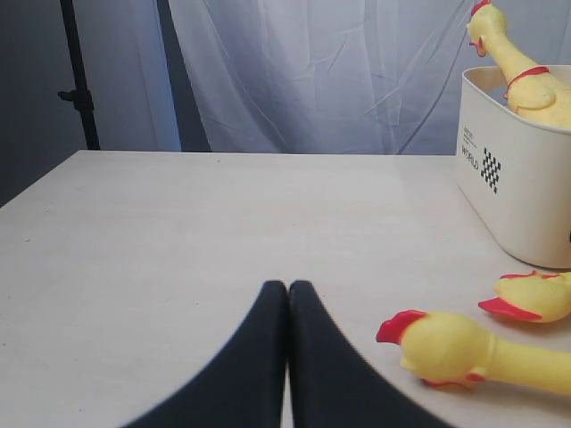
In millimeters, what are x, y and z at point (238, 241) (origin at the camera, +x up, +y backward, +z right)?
(-53, -492, -52)

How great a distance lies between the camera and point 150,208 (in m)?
0.566

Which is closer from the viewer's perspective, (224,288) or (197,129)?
(224,288)

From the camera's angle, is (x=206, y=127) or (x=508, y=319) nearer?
(x=508, y=319)

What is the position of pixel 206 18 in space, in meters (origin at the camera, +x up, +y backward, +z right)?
(0.335, -0.841, -0.149)

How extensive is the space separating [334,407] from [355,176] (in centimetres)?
57.1

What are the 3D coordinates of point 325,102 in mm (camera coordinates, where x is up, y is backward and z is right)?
(175, -835, 77)

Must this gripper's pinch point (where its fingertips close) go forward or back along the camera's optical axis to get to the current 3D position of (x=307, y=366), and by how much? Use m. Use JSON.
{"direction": "back", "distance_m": 0.044}

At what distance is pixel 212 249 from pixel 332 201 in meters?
0.171

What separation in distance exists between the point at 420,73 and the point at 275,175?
330 mm

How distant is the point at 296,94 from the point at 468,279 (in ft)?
1.735

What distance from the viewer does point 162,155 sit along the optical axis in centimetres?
71.6

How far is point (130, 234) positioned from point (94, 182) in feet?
0.557

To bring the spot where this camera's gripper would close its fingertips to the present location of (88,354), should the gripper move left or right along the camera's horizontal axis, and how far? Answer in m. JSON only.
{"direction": "left", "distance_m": 0.160}

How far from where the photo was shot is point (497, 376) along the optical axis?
0.977 feet

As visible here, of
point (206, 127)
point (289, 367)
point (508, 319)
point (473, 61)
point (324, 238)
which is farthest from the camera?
point (206, 127)

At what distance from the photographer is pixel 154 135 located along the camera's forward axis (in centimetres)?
110.7

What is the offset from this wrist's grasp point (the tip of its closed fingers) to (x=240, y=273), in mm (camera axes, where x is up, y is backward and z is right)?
(-48, -322, -46)

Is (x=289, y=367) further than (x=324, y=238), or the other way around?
(x=324, y=238)

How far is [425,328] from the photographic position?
0.302 metres

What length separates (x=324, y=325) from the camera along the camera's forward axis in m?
0.091

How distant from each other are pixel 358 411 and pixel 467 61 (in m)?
0.780

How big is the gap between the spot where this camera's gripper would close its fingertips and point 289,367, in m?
0.023

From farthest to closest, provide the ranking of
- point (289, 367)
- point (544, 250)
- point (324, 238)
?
point (324, 238) > point (544, 250) > point (289, 367)

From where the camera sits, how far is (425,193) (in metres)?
0.575

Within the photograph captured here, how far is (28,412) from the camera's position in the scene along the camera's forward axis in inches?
12.31

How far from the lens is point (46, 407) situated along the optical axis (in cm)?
31.6
